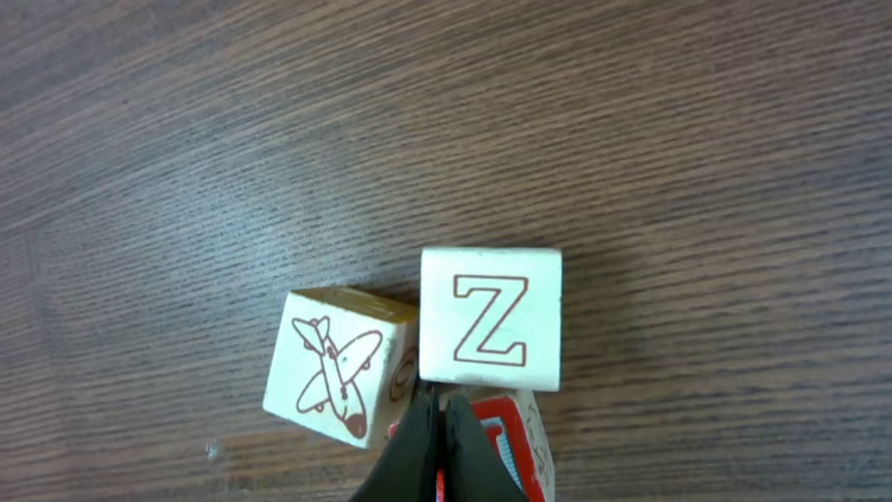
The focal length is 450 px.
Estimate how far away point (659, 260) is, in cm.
11.5
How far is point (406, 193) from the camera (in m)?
0.132
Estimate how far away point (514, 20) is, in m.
0.125
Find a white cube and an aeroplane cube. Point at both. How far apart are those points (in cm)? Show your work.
White cube: pixel (491, 287), depth: about 9.6 cm
Aeroplane cube: pixel (344, 354), depth: about 10.4 cm
Gap across the image: about 3.6 cm
Depth gap = 10.4 - 9.6 = 0.8 cm
Distance = sqrt(gap across the image^2 + depth gap^2) = sqrt(3.6^2 + 0.8^2) = 3.7 cm
